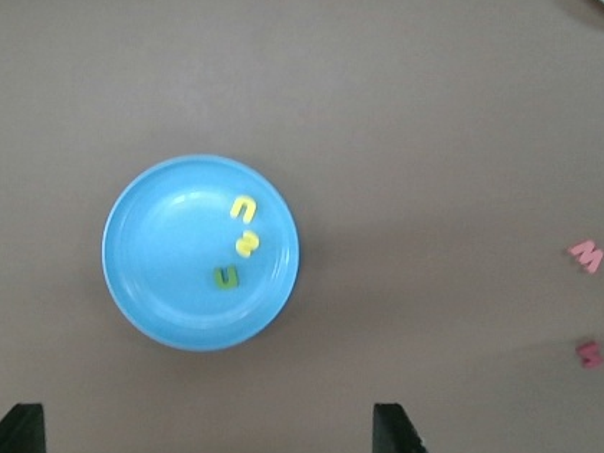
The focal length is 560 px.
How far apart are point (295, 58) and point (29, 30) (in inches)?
10.72

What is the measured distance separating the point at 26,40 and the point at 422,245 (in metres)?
0.460

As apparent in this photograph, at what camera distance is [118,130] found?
554mm

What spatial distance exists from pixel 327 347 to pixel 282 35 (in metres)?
0.330

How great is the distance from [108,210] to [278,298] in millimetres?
198

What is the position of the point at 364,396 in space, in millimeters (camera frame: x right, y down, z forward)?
(66, 183, 618)

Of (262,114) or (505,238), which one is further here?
(505,238)

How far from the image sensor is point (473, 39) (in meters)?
0.585

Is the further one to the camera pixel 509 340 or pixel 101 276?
pixel 509 340

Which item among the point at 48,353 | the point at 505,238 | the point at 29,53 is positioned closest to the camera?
the point at 29,53

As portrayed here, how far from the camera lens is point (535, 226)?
2.024 ft

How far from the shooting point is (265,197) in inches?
22.21

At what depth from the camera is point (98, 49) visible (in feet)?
1.778

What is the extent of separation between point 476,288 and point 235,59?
35.1cm

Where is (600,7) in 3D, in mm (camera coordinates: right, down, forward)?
(308, -227, 598)

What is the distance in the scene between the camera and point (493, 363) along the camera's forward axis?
0.630m

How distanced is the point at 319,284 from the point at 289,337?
6.6 centimetres

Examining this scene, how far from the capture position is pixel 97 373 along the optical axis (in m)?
0.582

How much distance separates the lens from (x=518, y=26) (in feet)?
1.934

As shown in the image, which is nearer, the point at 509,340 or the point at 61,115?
the point at 61,115

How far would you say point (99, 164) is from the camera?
1.825 feet

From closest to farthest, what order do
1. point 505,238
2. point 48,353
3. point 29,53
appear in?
point 29,53
point 48,353
point 505,238

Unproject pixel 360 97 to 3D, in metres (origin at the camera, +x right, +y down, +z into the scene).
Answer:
(0.059, -0.134, 0.579)
